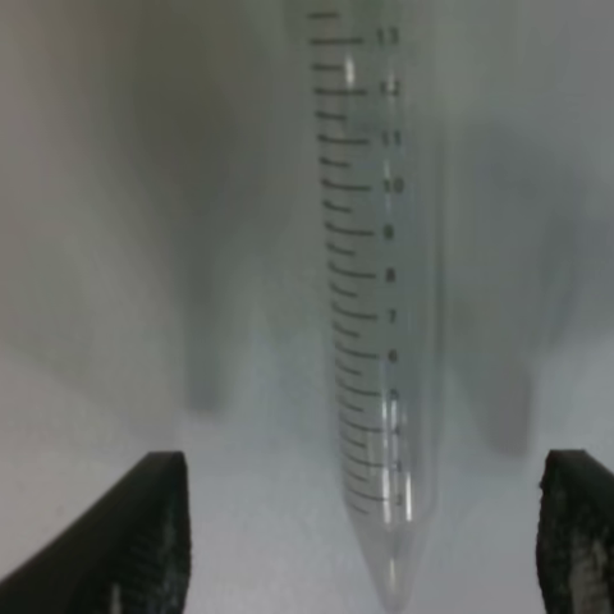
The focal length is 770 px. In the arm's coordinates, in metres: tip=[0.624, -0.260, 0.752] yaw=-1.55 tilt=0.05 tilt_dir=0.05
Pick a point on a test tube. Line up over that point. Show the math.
Test tube: pixel (374, 320)
Spot straight below the gripper: (358, 448)
Error right in the picture ≈ 0.003 m
Error up in the picture ≈ 0.025 m
Picture right, in the arm's axes = (cos(yaw), sin(yaw)) = (cos(-1.55), sin(-1.55)) = (0.021, -1.000)
Picture up, in the arm's axes = (-sin(yaw), cos(yaw)) = (1.000, 0.021)
Move = error right * picture right + error up * picture up = 0.003 * (0.021, -1.000) + 0.025 * (1.000, 0.021) = (0.025, -0.002) m
New position = tip + move = (0.624, -0.260) + (0.025, -0.002) = (0.649, -0.262) m
Length of the move = sqrt(0.025^2 + (-0.002)^2) = 0.025 m
Lined up already (within 0.02 m)? 0.025 >= 0.02, so no
